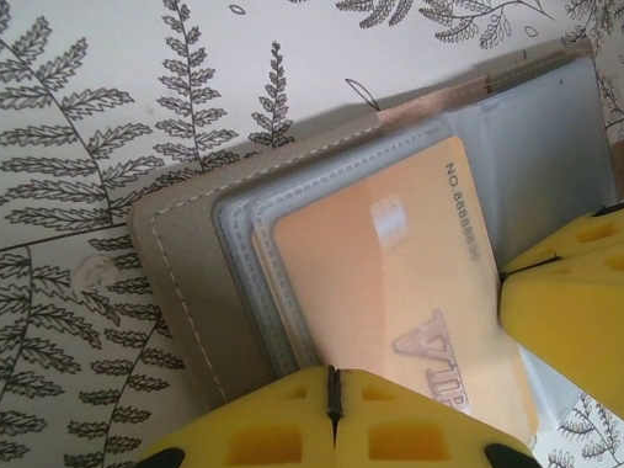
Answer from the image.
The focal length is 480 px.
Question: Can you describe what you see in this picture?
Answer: An open card holder with clear plastic sleeves and a gold-coloured VIP card lies on a white surface patterned with dark fern leaves, with yellow gripper fingers at the edge of the view.

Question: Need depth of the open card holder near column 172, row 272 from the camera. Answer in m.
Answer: Around 0.085 m.

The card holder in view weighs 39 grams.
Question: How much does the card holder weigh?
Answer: The card holder weighs 39 grams.

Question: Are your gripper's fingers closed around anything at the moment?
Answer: No, nothing is clearly gripped between the yellow fingers, though they overlap the view of the item beneath them.

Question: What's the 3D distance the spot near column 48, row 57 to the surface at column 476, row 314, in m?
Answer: Around 0.104 m.

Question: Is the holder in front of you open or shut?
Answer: It is open.

